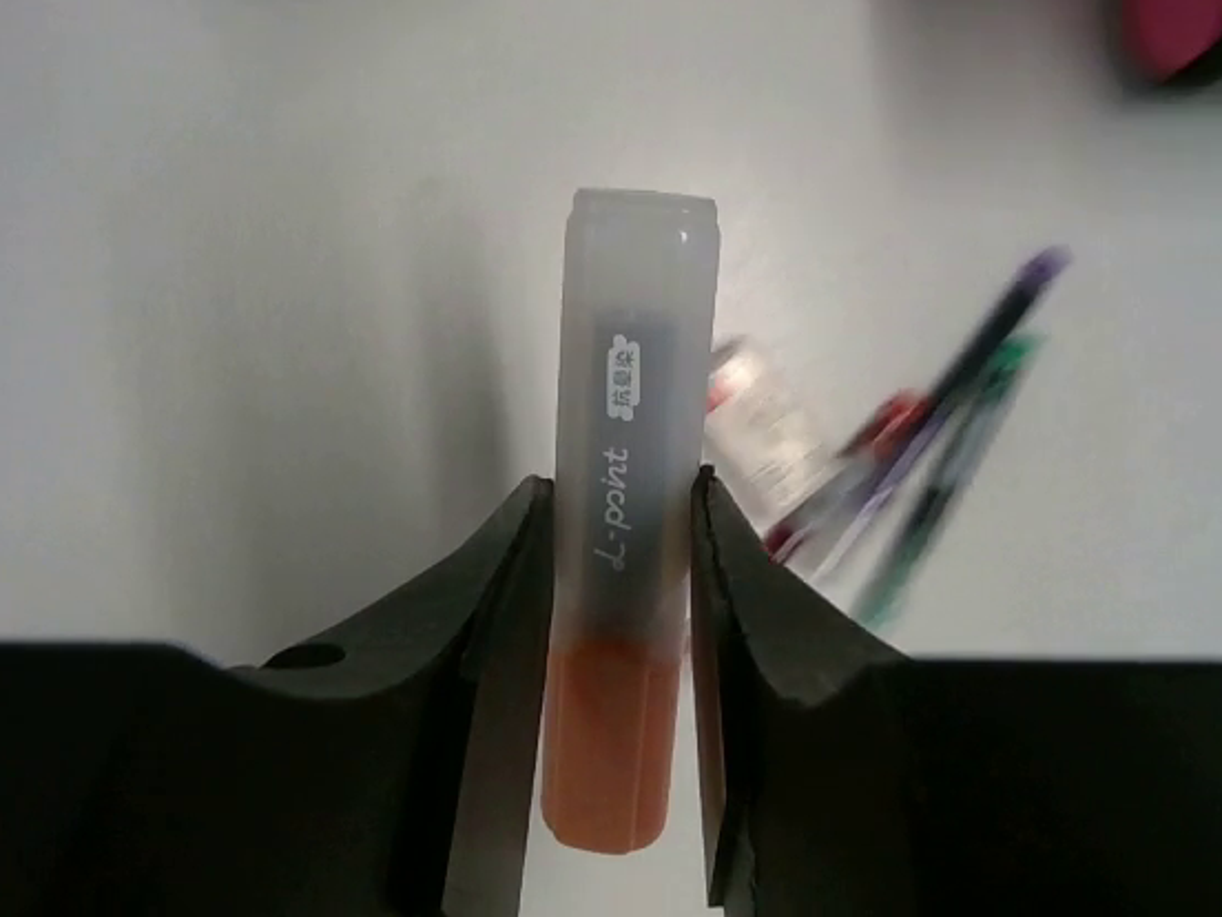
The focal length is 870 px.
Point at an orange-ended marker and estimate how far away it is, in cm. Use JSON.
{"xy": [640, 249], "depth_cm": 12.6}
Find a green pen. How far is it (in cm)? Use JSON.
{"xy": [995, 388], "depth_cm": 29.4}
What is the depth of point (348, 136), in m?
0.271
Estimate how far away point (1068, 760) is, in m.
0.032
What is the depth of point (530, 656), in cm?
11.0
